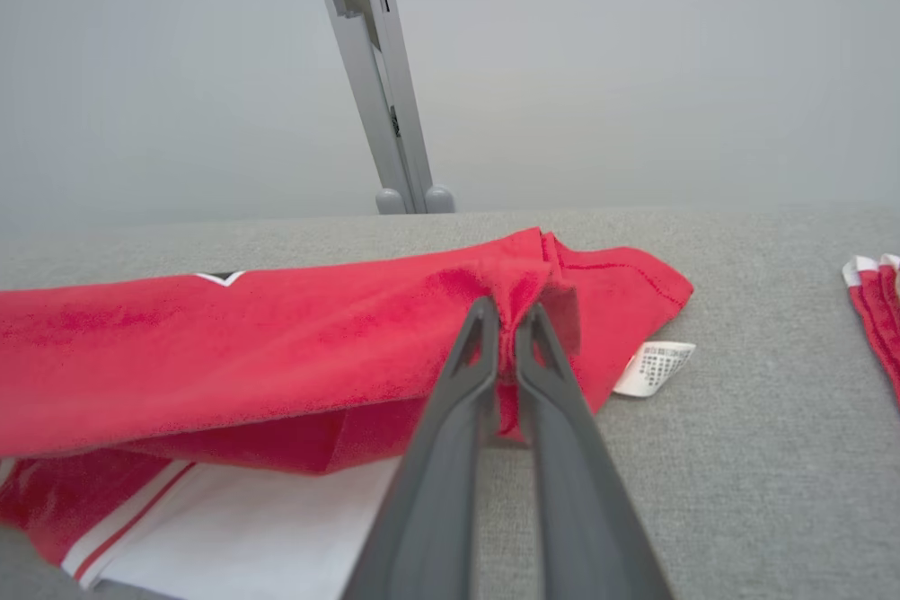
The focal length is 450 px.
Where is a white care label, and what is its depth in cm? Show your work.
Position in the image: (657, 367)
Opposite edges: (628, 396), (674, 341)
Size in pixels = sqrt((674 - 628)^2 + (396 - 341)^2) = 72 px
Actual size ≈ 3.3 cm
Depth = focal length * actual size / size in pixels = 450 * 3.3 / 72 = 20.6 cm
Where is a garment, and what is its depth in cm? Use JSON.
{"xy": [186, 339], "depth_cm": 16.7}
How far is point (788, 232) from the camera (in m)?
0.299
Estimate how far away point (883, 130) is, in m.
0.549
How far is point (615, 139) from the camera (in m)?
0.584
